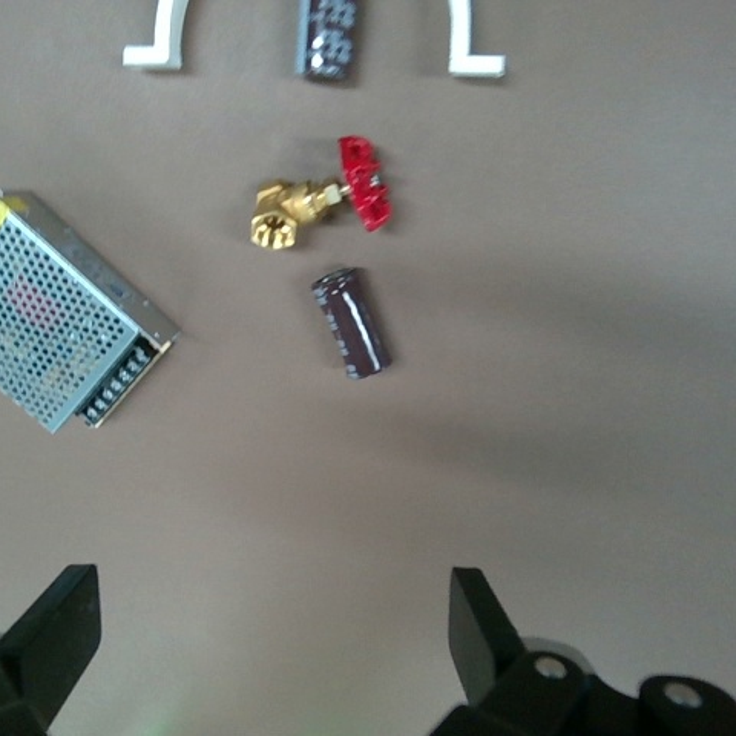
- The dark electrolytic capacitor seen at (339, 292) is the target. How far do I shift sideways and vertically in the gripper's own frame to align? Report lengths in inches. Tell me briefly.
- Move 1.0 in right and 3.7 in up.
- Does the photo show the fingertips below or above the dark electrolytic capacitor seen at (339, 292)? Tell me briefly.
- In the photo, the fingertips are below the dark electrolytic capacitor seen at (339, 292).
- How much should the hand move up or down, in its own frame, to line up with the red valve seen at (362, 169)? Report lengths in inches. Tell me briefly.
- It's 6.0 in up.
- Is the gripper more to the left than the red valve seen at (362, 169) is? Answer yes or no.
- yes
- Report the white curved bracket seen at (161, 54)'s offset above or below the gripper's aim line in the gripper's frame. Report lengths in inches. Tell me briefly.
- You'd move 8.5 in up.
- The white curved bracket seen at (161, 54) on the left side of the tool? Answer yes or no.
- yes
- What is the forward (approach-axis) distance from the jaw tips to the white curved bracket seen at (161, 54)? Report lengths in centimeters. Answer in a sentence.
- Measured along the approach axis, the fingertips are short of the white curved bracket seen at (161, 54) by 16.6 cm.
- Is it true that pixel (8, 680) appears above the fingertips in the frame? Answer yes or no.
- No.
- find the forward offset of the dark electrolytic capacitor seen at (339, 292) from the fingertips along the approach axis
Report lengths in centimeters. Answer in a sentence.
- Only counting the approach direction, the dark electrolytic capacitor seen at (339, 292) is forward of the fingertip plane by 18.6 cm.
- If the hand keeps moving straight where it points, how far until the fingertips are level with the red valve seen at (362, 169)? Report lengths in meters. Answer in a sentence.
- The gripper's remaining advance to be level with the red valve seen at (362, 169) is 0.149 m.
